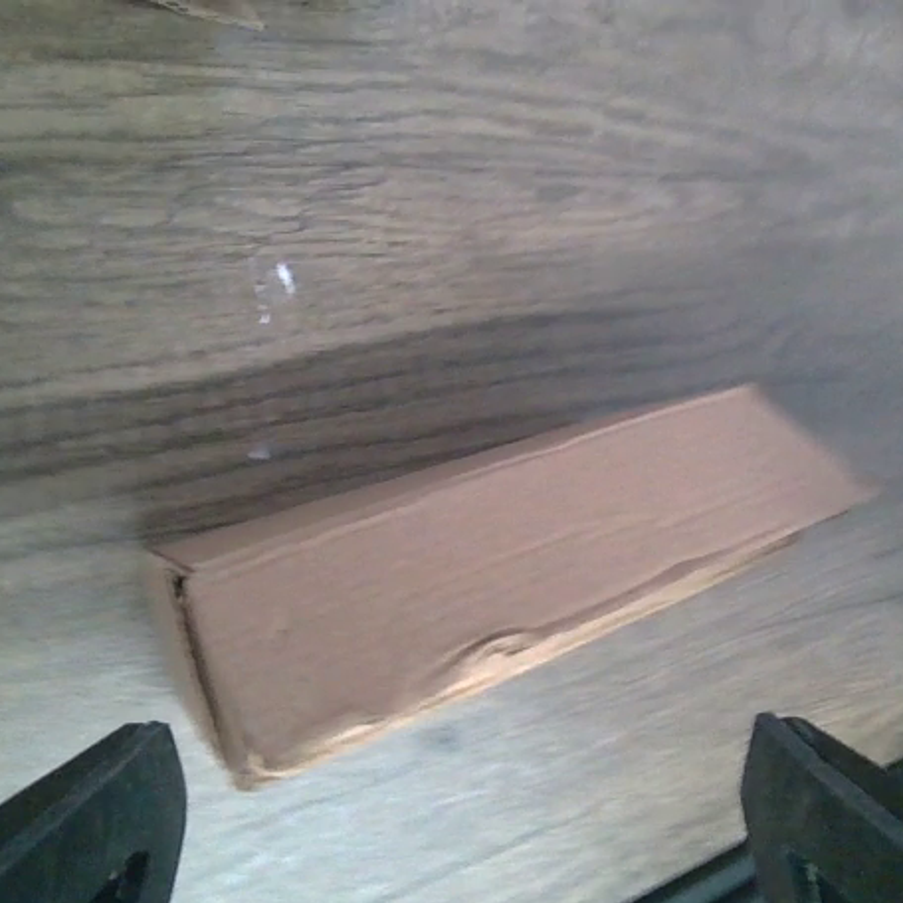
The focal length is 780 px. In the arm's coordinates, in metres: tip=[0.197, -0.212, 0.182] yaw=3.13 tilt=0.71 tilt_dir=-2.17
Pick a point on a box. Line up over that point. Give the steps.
Box: pixel (329, 618)
Where the gripper would land: (331, 704)
Error right in the picture: about 0.002 m
Error up in the picture: about 0.016 m
Picture right, in the arm's axes = (cos(yaw), sin(yaw)) = (cos(3.13), sin(3.13)) = (-1.000, 0.012)
Picture up, in the arm's axes = (-sin(yaw), cos(yaw)) = (-0.012, -1.000)
Move = error right * picture right + error up * picture up = 0.002 * (-1.000, 0.012) + 0.016 * (-0.012, -1.000) = (-0.002, -0.016) m
Goal = tip + move = (0.197, -0.212) + (-0.002, -0.016) = (0.195, -0.228) m
Distance to move = sqrt((-0.002)^2 + (-0.016)^2) = 0.016 m
Lined up to begin with (within 0.02 m)? 0.016 < 0.02, so yes
